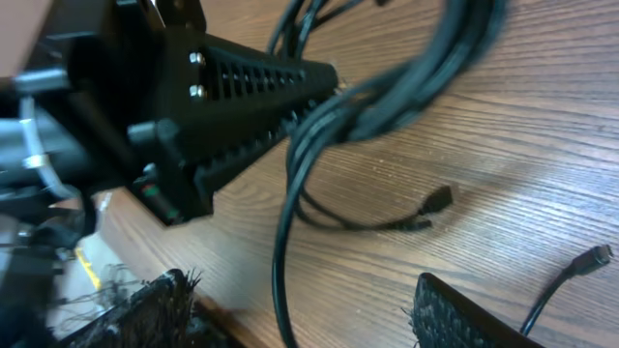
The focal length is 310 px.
In this image, the depth of the spot at x=248, y=43 is roughly 21.5 inches.
From the viewpoint of this photo, the spot at x=213, y=188 is 5.4 inches away.
Between the spot at x=423, y=310 and the spot at x=508, y=28, the lens is nearest to the spot at x=423, y=310.
How much farther the spot at x=566, y=142 is than the spot at x=87, y=212 from the camera: 4.5 inches.
The spot at x=318, y=124 appears at a camera distance of 4.8 inches.
The distance of the spot at x=423, y=310 from the spot at x=248, y=43 is about 21.5 inches.
